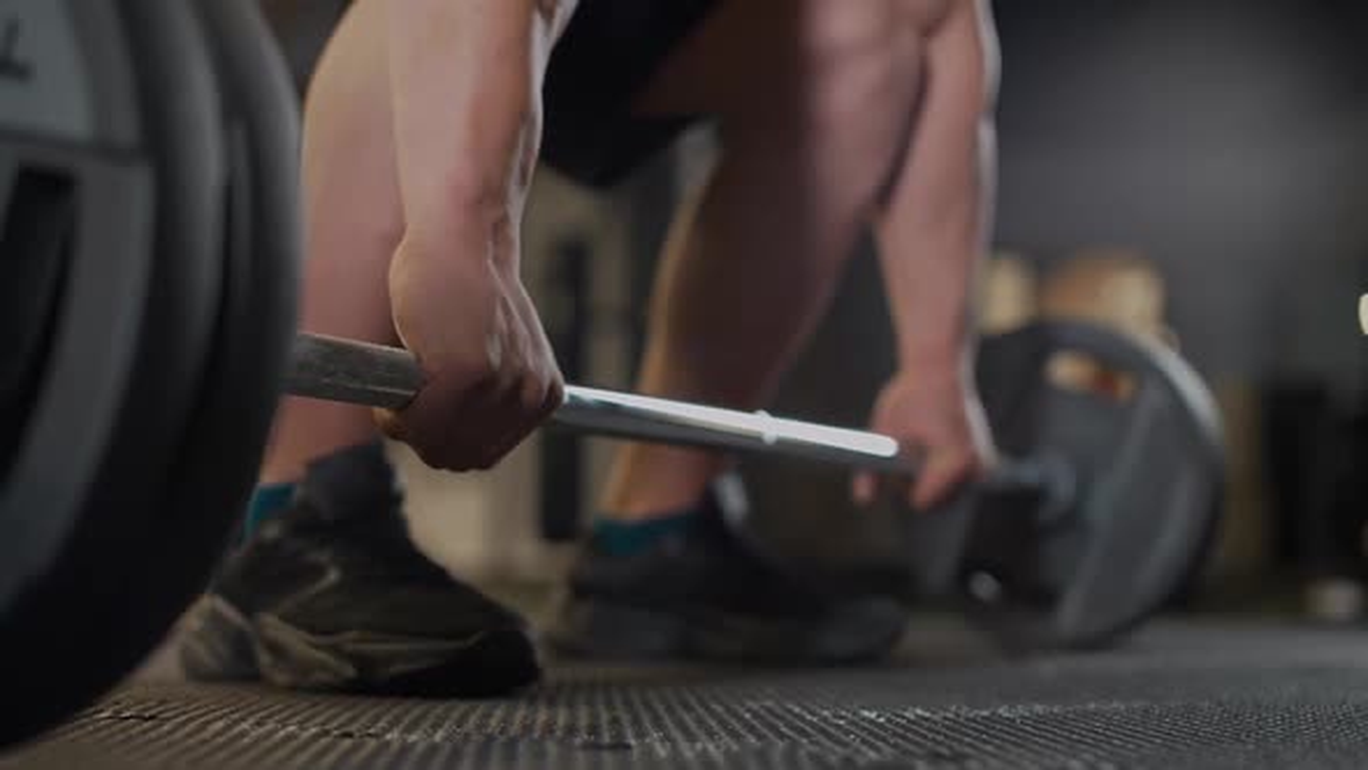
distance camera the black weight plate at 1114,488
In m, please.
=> 2.892 meters
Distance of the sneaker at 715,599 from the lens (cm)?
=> 247.8 centimeters
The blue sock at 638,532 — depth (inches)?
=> 98.8 inches
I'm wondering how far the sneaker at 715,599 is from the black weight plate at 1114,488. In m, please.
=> 0.640 meters
